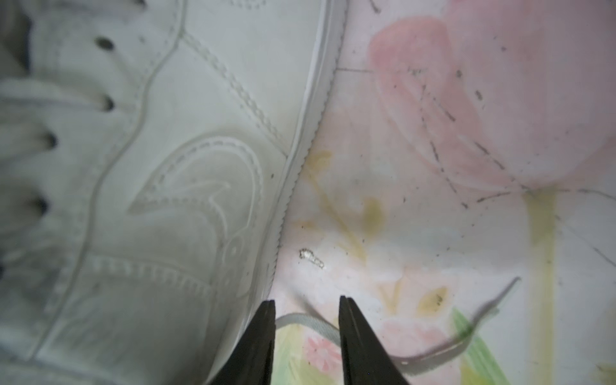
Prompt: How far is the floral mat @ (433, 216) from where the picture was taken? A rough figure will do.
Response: 11 cm

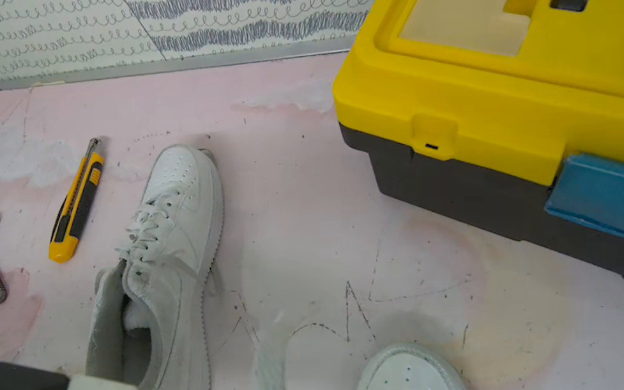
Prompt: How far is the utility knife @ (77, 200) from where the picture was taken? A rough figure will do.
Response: 50 cm

